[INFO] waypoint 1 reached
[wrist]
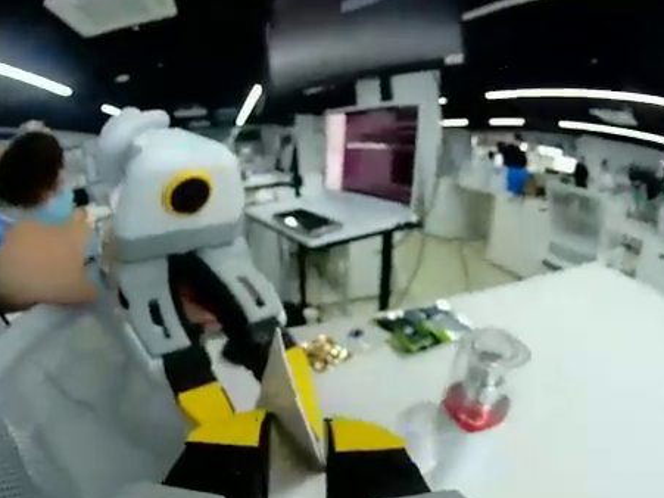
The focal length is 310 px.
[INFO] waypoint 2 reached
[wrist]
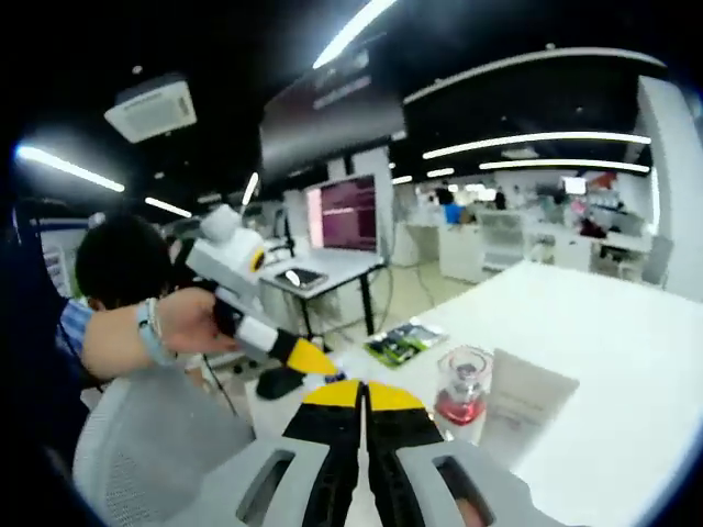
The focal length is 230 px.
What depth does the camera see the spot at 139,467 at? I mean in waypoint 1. Close to 18.0 centimetres.
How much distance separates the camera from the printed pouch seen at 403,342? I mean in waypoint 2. Close to 47.4 centimetres.
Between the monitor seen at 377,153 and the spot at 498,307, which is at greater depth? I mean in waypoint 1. The farther one is the monitor seen at 377,153.
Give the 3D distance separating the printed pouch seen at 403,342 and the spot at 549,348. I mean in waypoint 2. They're about 31.7 centimetres apart.
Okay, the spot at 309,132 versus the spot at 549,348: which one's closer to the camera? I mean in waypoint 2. The nearer one is the spot at 549,348.
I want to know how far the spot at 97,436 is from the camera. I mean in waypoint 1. 16.3 centimetres or so.
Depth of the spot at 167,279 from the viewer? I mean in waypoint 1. Somewhere near 15.5 centimetres.
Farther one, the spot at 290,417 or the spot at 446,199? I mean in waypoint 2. The spot at 446,199 sits farther back.
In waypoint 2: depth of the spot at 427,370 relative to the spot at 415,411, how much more Depth difference is 30.1 centimetres.
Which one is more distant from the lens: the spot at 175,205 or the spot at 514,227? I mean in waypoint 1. The more distant is the spot at 514,227.
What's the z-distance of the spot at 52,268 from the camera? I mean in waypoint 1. 17.5 centimetres.
